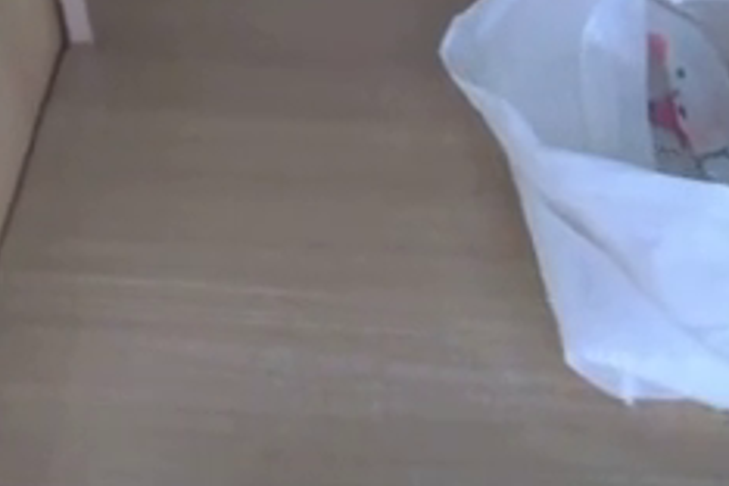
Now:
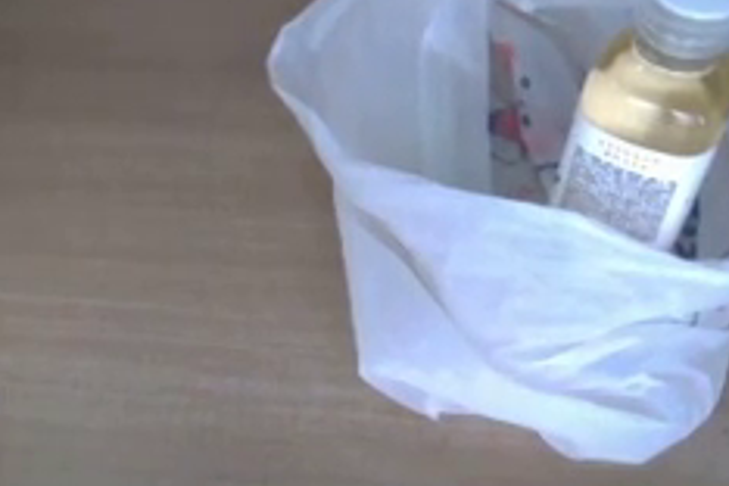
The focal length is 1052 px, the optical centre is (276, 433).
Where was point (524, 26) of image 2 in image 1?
[674, 17]
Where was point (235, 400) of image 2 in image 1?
[428, 387]
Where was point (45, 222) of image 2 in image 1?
[215, 213]
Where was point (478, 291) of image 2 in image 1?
[691, 277]
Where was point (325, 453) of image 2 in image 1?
[525, 439]
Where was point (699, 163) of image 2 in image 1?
out of view
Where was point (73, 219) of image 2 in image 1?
[243, 210]
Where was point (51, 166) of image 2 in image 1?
[214, 158]
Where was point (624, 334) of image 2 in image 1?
out of view
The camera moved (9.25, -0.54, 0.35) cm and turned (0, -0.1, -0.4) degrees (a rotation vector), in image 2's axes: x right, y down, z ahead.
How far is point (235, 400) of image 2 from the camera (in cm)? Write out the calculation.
In image 1: (428, 387)
Lens distortion: small
Without the rotation = (428, 387) rotated by (0, 0.1, 0.4) degrees = (430, 388)
Shift in x = 430 - 235 = 195 px
Pixels from centre = 430 - 276 = 154 px
Depth = (focal length · move right - pixels from centre · move ahead) / shift = (1052 · 9.25 - 154 · 0.35) / 195 = (9731 - 53.9) / 195 = 9677.1 / 195 = 49.6 cm
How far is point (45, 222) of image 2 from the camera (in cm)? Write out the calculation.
In image 1: (215, 213)
Lens distortion: small
Without the rotation = (215, 213) rotated by (0, 0.1, 0.4) degrees = (218, 213)
Shift in x = 218 - 45 = 173 px
Pixels from centre = 218 - 276 = -58 px
Depth = (focal length · move right - pixels from centre · move ahead) / shift = (1052 · 9.25 - (-58) · 0.35) / 173 = (9731 - (-20.3)) / 173 = 9751.3 / 173 = 56.4 cm
